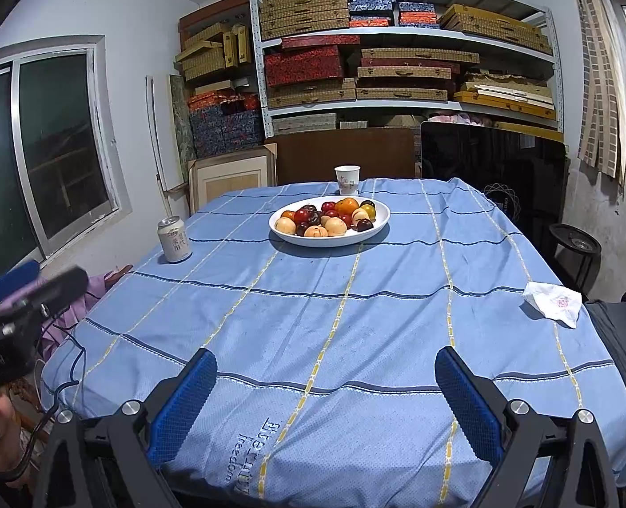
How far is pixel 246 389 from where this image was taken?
257mm

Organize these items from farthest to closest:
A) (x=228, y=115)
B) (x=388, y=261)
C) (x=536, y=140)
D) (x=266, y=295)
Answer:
(x=228, y=115) → (x=536, y=140) → (x=388, y=261) → (x=266, y=295)

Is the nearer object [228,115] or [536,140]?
[536,140]

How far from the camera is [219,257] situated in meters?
0.545

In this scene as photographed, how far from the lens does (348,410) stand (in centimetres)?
22.3

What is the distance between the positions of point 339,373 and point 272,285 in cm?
20.6

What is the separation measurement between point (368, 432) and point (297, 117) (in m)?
1.694

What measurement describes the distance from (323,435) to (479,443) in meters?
0.179

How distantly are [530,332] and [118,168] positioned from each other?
1825 mm

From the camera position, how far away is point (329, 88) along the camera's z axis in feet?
4.537

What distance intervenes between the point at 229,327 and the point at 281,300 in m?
0.086

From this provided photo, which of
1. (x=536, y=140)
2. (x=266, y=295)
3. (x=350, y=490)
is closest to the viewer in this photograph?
(x=350, y=490)

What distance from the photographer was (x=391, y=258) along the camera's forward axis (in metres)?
0.462

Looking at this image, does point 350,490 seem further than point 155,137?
No

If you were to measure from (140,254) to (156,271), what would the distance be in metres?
1.170

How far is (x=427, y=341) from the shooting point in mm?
285

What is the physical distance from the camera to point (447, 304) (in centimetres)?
33.0

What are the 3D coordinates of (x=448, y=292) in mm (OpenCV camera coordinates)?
(187, 51, 344)

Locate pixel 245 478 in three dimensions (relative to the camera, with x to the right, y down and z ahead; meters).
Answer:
(-0.061, 0.189, 0.171)

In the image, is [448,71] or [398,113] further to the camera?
[398,113]

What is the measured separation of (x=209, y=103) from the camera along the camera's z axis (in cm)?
163.9

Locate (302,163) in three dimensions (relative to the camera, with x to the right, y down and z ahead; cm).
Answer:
(-6.8, -55.2, 161.0)

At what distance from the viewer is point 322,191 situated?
2.820ft
